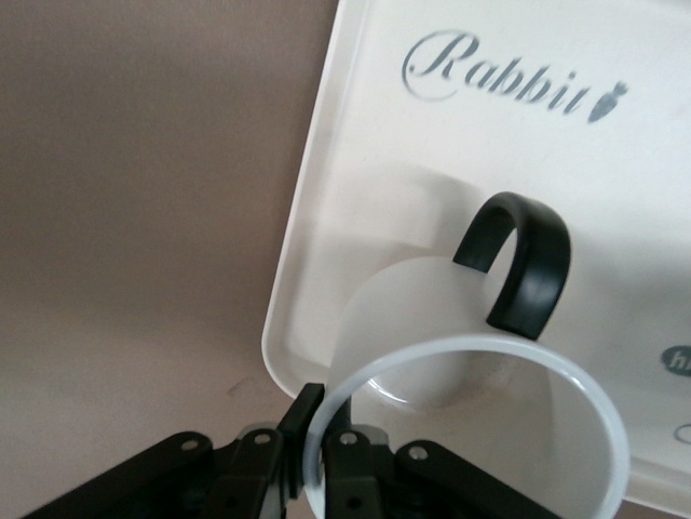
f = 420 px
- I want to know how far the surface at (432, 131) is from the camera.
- 17 centimeters.
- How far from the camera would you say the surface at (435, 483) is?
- 10 centimeters.
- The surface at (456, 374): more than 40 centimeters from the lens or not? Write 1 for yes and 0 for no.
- 0
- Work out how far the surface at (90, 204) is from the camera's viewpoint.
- 20 centimeters.
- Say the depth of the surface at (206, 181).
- 19 centimeters.
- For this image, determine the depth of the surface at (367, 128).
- 18 centimeters.
